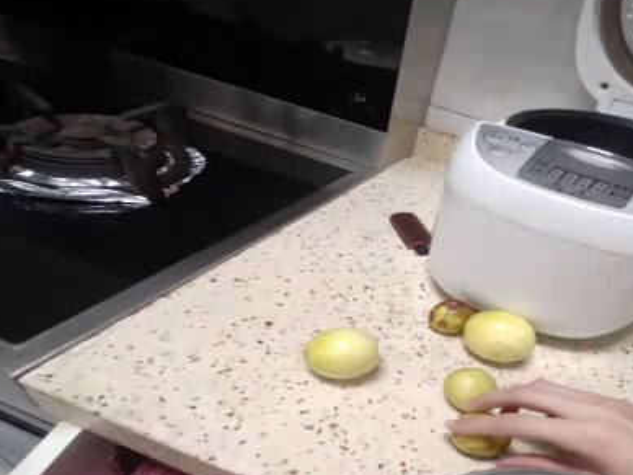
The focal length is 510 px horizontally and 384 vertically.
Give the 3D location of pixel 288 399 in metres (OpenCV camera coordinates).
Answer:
(-0.021, 0.146, 0.342)

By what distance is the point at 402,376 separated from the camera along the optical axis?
36.1cm

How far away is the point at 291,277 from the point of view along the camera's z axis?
474 mm

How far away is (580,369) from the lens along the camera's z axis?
1.233 ft

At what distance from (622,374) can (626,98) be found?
36.5cm

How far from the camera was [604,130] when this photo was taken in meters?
0.477

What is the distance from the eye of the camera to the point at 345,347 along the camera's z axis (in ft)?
1.134

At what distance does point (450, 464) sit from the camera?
287 millimetres

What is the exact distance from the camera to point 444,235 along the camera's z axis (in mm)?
436

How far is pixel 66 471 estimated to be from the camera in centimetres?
37.2

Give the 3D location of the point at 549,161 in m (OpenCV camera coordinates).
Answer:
(0.153, -0.067, 0.340)

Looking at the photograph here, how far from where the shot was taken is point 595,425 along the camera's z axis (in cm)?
22.9

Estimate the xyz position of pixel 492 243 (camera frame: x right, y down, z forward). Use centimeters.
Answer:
(14.4, 0.4, 41.5)
